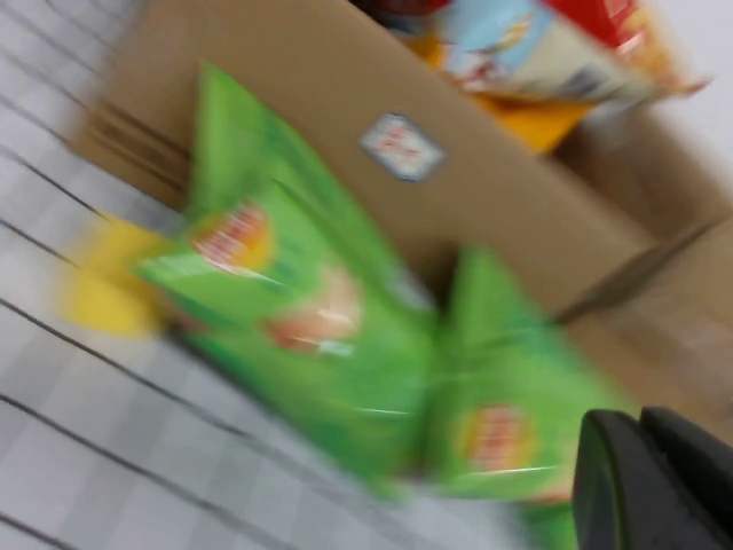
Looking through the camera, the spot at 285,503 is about 31.7 cm away.
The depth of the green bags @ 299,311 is 28.5 cm.
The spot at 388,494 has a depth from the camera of 35.9 cm.
